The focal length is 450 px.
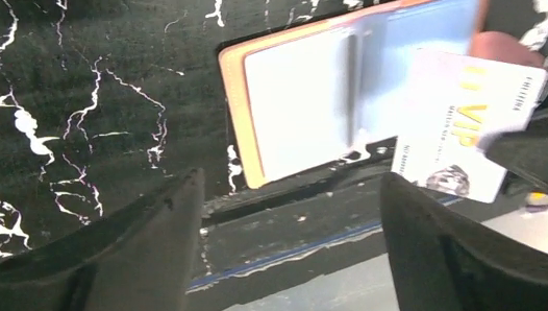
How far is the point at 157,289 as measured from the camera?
10.8 centimetres

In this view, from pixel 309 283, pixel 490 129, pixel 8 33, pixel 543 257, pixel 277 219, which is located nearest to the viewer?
pixel 543 257

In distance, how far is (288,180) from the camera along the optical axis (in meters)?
0.32

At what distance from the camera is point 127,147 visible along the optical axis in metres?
0.24

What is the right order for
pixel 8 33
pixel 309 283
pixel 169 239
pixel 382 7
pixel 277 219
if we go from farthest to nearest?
pixel 309 283 > pixel 277 219 > pixel 382 7 > pixel 8 33 > pixel 169 239

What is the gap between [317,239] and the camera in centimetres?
38.2

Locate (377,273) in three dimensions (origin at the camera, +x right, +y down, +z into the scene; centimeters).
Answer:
(10.8, 12.2, 47.2)

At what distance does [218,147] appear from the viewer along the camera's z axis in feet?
0.86

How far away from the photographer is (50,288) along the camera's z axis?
62 millimetres

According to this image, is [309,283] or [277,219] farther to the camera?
[309,283]

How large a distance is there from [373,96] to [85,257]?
0.22 metres

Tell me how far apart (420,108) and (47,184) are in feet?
0.63

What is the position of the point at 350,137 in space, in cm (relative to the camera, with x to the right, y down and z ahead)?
(4.9, -1.2, 28.6)

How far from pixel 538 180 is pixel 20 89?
9.18 inches

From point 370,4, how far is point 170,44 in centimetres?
10.4

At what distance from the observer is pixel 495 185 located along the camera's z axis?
21.9 centimetres

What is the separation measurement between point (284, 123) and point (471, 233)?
0.569 ft

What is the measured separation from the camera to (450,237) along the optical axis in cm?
8.8

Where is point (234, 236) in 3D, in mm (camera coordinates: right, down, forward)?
(-28, 59, 337)

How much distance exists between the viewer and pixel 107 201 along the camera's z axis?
26.3 centimetres

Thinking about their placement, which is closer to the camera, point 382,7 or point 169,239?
point 169,239

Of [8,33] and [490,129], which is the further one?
[490,129]

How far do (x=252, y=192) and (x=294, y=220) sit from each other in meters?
0.06
